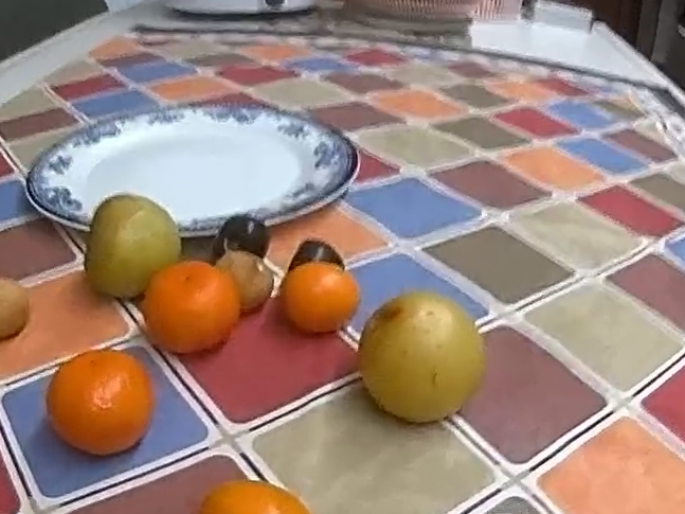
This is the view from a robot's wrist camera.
To drag a cursor across this photo from the small brown fruit seen at (1, 309) to the yellow pear seen at (419, 357), which way would you move the mouse, right or left?
right
If the picture were rotated 90 degrees clockwise, would the yellow pear seen at (419, 357) appear below or above the green pear seen at (133, 246)?
below
Counting sideways only, which of the green pear seen at (133, 246) or the small brown fruit seen at (1, 309) sits farther from the left side of the frame?
the green pear
When a scanner sweeps this picture from top to bottom, does it reach the yellow pear seen at (419, 357) later than the green pear seen at (133, 246)?
yes
